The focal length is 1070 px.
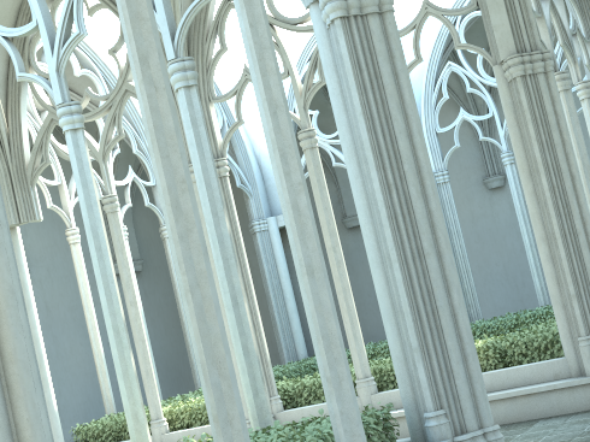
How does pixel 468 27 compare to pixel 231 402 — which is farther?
pixel 468 27

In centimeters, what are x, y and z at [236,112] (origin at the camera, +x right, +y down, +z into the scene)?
(-78, -145, 1434)

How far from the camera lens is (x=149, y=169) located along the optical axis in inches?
795

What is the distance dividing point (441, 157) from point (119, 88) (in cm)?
863

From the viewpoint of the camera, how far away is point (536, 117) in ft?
39.7

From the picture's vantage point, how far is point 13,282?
4.02 metres

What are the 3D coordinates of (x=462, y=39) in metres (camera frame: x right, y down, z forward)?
(3.40, -3.68, 21.62)

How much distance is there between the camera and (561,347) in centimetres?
1277

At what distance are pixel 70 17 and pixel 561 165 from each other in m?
5.73

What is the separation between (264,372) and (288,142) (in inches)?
307

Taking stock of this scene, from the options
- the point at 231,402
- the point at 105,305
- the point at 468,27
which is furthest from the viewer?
the point at 468,27

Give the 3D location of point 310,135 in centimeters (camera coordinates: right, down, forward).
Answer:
(19, -110, 1373)

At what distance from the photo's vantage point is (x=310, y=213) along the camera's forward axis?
6718 mm

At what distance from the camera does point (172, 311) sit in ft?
87.9

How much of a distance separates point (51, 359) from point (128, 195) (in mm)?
5158

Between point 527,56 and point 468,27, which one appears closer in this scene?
point 527,56

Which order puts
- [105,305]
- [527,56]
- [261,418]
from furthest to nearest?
[527,56] > [105,305] > [261,418]

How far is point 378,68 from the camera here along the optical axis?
26.6ft

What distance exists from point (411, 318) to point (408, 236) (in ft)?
2.01

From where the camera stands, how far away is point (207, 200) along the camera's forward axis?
29.5 feet

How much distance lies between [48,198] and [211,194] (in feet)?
30.1

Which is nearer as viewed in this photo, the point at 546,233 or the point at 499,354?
the point at 546,233

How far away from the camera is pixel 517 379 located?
12.5 metres
